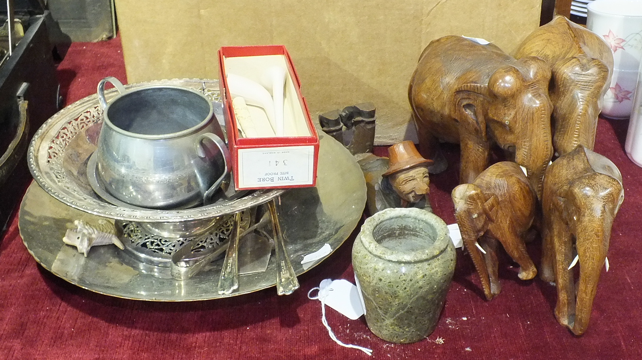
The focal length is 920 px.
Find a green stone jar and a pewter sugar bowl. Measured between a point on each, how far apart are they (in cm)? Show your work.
Green stone jar: at (404, 272), depth ≈ 78.3 cm
Pewter sugar bowl: at (158, 147), depth ≈ 82.7 cm
Offset across the image ≈ 24.0 cm
Depth offset = 82.7 − 78.3 = 4.4 cm
Straight-line distance = √(offset across the image² + depth offset²) = √(24.0² + 4.4²) = 24.4 cm
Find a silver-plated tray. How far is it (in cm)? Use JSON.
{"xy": [157, 283], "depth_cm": 86.3}
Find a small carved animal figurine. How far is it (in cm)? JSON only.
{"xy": [580, 222], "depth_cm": 79.3}
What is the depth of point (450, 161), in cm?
111.7
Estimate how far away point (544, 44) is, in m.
0.970
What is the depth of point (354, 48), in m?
1.091
